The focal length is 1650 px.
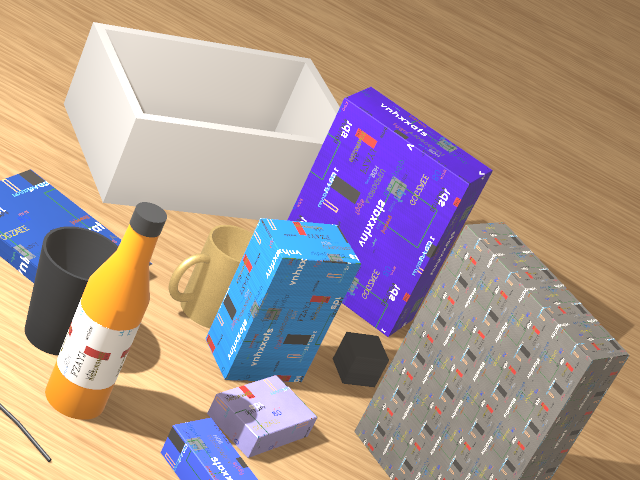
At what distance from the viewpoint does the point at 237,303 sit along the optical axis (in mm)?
1702

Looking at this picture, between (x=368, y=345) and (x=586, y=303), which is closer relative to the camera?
(x=368, y=345)

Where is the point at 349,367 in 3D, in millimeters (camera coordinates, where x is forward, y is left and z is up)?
(1780, -32, -138)

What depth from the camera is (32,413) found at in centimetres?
156.0

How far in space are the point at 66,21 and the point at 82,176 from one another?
364 millimetres

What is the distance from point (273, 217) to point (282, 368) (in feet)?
1.009

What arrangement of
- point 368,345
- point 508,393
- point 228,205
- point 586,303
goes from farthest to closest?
point 586,303 → point 228,205 → point 368,345 → point 508,393

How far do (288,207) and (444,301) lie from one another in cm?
42.4

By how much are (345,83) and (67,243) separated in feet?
2.698

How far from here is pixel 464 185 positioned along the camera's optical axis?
1785 mm

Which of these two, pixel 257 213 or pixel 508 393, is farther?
pixel 257 213

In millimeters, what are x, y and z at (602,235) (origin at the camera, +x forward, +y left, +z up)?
(2308, -396, 6)

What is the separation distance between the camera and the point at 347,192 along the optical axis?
73.46 inches

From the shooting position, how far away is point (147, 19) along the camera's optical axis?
2.298 metres

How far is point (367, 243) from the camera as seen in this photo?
1872 millimetres

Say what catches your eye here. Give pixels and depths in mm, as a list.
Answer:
- box [282,300]: 1668 mm

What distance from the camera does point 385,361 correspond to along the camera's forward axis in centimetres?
178.6

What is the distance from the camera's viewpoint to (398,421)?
1.675m
